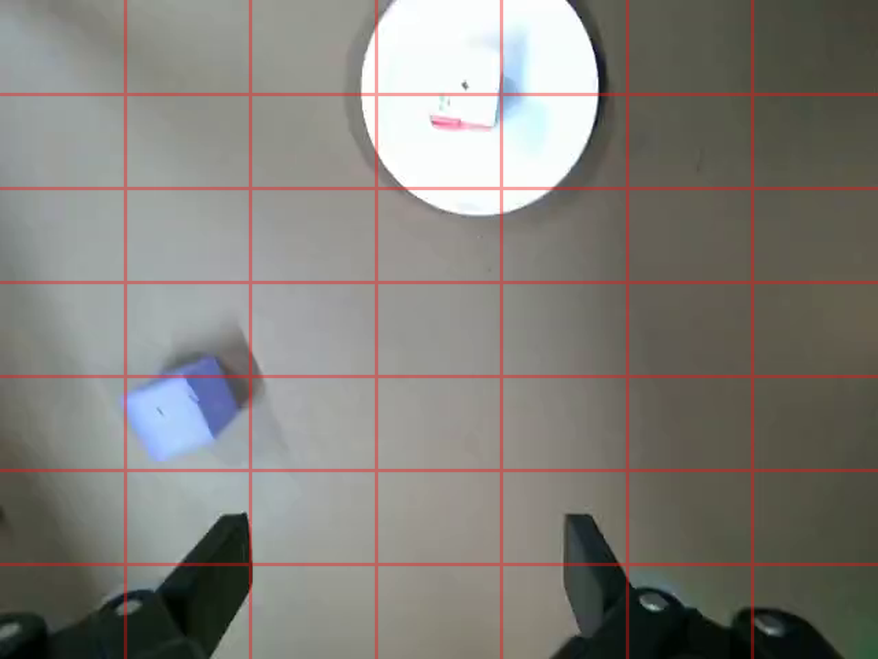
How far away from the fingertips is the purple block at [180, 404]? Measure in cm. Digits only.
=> 33
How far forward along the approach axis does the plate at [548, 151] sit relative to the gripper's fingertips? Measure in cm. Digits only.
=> 29
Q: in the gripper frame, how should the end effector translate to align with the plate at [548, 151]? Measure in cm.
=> right: 9, then up: 17
